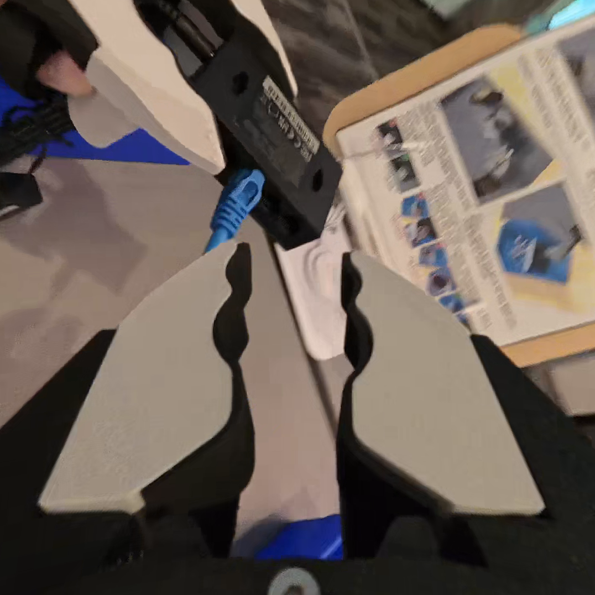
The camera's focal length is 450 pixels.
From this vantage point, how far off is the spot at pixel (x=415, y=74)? 19.0 inches
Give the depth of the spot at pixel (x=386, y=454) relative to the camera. 2.7 inches
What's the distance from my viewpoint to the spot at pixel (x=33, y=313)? 14.2 inches
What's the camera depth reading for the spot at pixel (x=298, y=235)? 8.1 inches
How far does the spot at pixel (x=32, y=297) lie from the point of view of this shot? 14.3 inches
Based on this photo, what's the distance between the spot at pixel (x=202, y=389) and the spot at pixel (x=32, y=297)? 13.6 inches
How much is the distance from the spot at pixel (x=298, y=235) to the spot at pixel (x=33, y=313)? 10.5 inches
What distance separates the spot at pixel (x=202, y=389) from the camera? 3.1 inches
